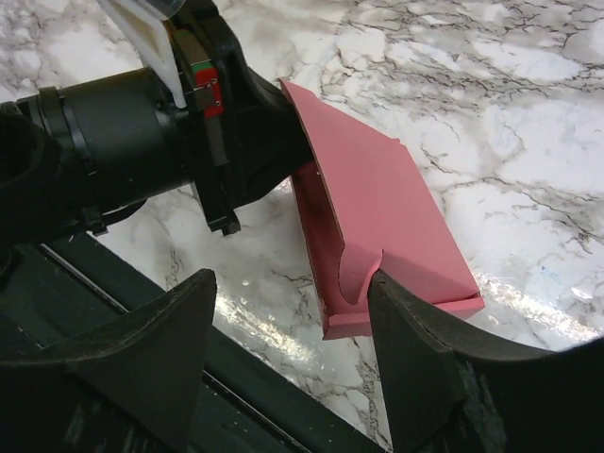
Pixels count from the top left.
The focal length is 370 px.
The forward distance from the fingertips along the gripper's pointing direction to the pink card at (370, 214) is 1.2 in.
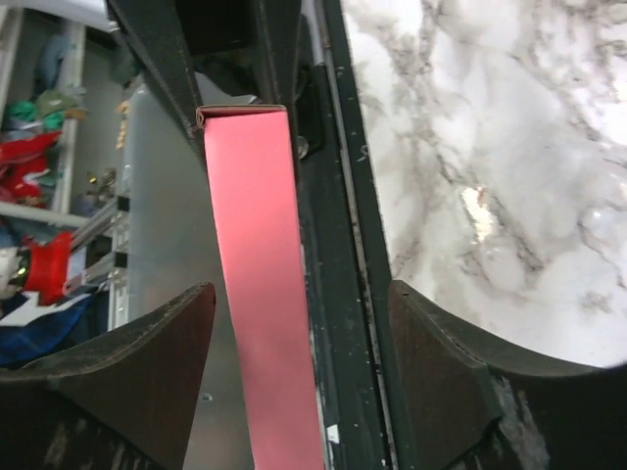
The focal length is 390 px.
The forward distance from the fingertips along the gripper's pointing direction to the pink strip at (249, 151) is 0.3 in.
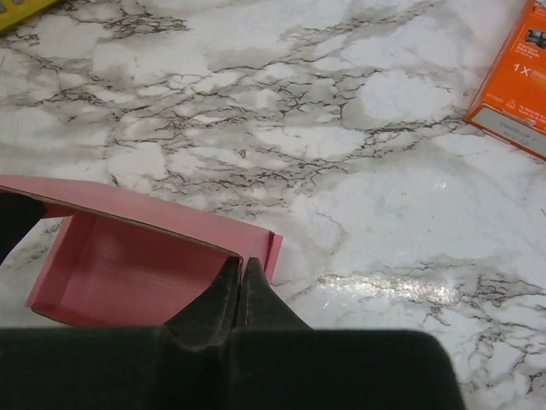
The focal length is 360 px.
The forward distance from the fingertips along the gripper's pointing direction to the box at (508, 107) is 4.5 in.
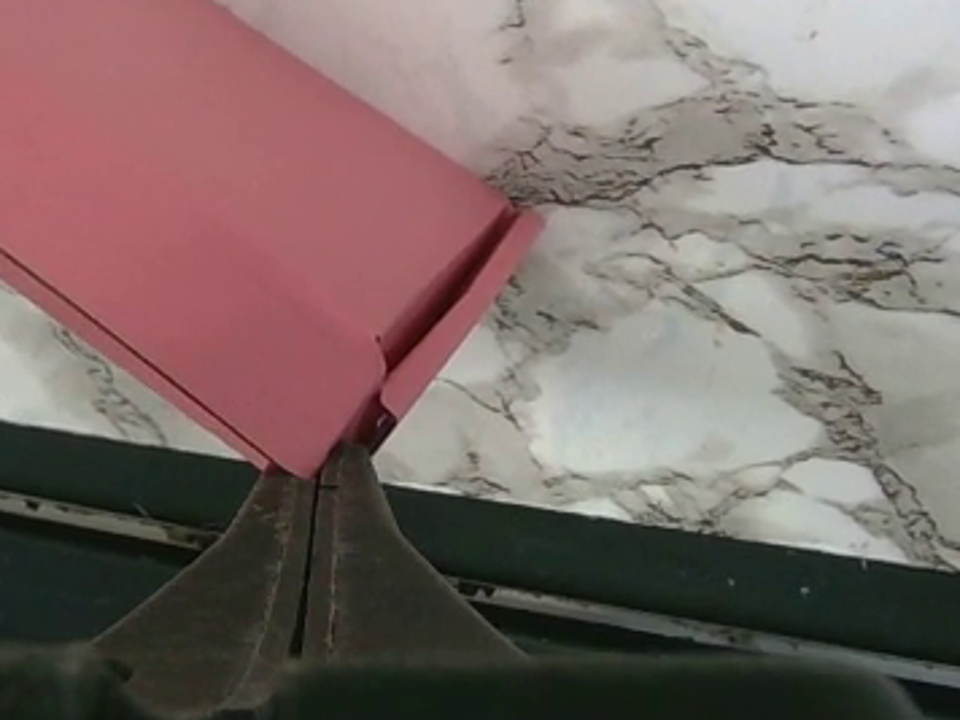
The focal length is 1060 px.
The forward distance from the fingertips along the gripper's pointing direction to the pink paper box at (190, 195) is 1.3 in.
